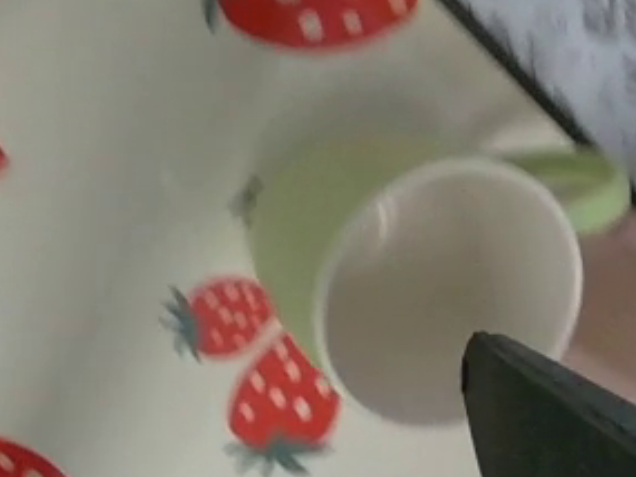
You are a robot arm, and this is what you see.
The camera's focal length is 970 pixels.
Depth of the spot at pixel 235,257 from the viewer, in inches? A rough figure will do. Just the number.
14

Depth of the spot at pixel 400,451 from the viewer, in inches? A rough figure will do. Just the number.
16

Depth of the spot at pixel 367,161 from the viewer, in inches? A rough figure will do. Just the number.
12

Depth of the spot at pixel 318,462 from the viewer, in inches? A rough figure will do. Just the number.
16

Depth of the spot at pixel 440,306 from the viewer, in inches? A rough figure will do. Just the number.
13

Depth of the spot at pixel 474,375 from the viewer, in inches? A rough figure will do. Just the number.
6

